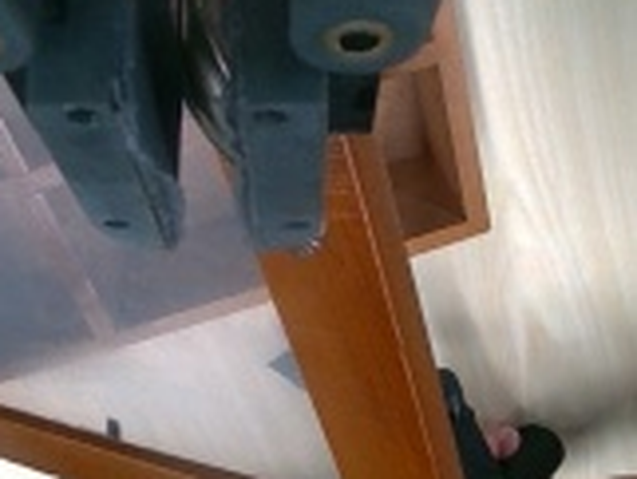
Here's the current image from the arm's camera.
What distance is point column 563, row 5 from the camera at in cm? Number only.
29.8

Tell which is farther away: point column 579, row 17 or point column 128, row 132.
point column 579, row 17

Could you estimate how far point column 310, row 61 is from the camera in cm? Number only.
7.2

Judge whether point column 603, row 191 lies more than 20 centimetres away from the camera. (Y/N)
Y

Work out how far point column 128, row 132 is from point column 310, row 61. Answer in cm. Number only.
2.0

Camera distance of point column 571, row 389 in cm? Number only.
40.2

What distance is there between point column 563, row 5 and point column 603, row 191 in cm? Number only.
8.2

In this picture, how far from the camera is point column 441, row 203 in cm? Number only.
28.2

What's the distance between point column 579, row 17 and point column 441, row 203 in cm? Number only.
8.5

